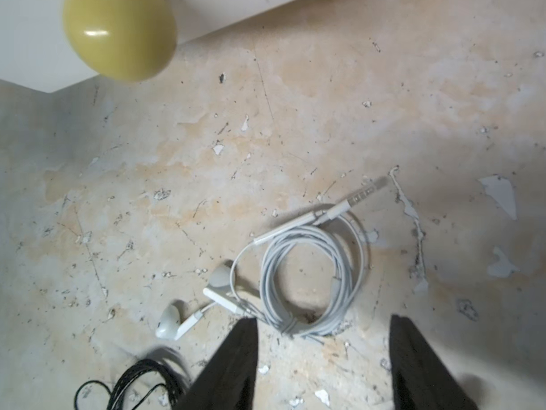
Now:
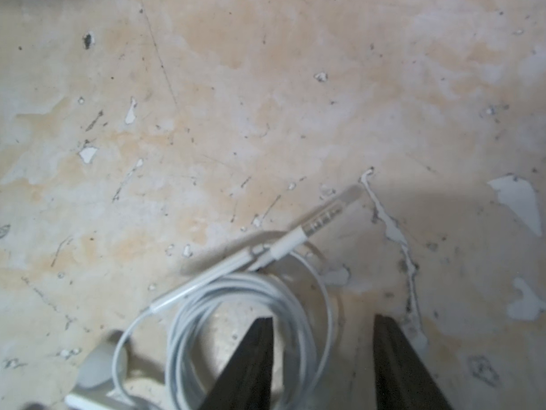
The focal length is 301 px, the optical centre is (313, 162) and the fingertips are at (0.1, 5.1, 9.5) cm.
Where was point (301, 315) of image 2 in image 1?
[344, 258]
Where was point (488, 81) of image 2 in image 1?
[484, 109]
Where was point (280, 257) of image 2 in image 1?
[333, 218]
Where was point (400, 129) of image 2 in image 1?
[418, 140]
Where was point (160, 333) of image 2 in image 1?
[254, 264]
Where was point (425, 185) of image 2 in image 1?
[433, 179]
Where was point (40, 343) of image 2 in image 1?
[184, 263]
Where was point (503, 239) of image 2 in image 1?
[487, 219]
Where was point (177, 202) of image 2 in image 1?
[270, 182]
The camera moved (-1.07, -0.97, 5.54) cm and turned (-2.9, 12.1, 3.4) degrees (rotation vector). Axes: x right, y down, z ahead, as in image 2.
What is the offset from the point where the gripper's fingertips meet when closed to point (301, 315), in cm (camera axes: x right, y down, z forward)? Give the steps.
Match in image 1: (344, 258)
Lens distortion: small
Without the rotation = (344, 258) rotated by (2.9, -12.1, -3.4) degrees = (285, 241)
Parallax in y = 241 - 315 = -74 px
Pixels from centre = 241 - 162 = 79 px
Depth = (focal length · move down - pixels from centre · move ahead) / parallax = (301 · (-0.97) - 79 · 5.54) / (-74) = (-291.97 - 437.66) / (-74) = -729.63 / (-74) = 9.9 cm
Right of the camera ≈ -0.4 cm
Down from the camera ≈ 4.7 cm
Offset = (right, down, depth) - fingertips = (-0.4, 4.7, 9.9) - (0.1, 5.1, 9.5) = (-0.5, -0.4, 0.4) cm
Would the fingertips close on that exact spot? yes
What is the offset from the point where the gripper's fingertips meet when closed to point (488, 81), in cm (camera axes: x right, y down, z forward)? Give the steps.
Match in image 1: (484, 109)
Lens distortion: small
Without the rotation = (484, 109) rotated by (2.9, -12.1, -3.4) degrees = (406, 91)
Parallax in x = 406 - 488 = -82 px
Pixels from centre = 406 - 313 = 93 px
Depth = (focal length · move right - pixels from centre · move ahead) / parallax = (301 · (-1.07) - 93 · 5.54) / (-82) = (-322.07 - 515.22) / (-82) = -837.29 / (-82) = 10.2 cm
Right of the camera = (x - centre x) · depth / focal length = (488 - 313) · 10.2 / 301 = 5.9 cm
Down from the camera = (y - centre y) · depth / focal length = (81 - 162) · 10.2 / 301 = -2.7 cm
Offset = (right, down, depth) - fingertips = (5.9, -2.7, 10.2) - (0.1, 5.1, 9.5) = (5.8, -7.8, 0.7) cm
Would the fingertips close on that exact spot? no
